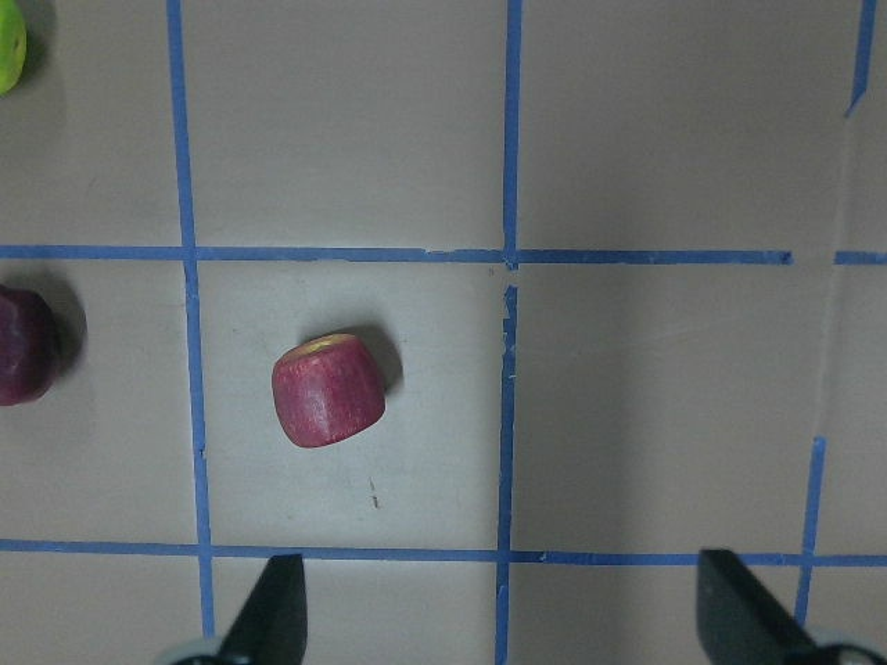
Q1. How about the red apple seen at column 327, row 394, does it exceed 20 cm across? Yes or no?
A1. No.

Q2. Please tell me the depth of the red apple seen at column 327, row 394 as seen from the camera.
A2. It's about 441 mm away.

